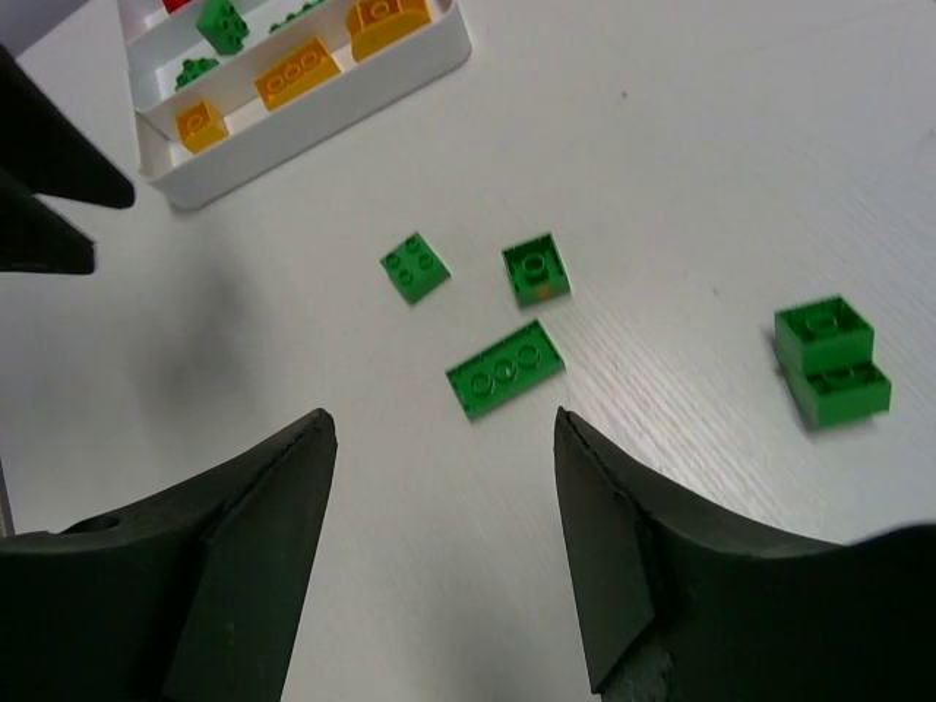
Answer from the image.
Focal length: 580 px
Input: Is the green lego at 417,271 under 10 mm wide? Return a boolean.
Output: false
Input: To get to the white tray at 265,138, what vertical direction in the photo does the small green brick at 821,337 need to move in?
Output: up
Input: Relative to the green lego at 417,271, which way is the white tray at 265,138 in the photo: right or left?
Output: left
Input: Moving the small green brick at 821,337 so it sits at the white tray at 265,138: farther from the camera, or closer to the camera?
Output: farther
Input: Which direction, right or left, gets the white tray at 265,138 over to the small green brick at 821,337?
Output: right
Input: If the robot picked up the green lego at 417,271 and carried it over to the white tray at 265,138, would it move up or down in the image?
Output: up
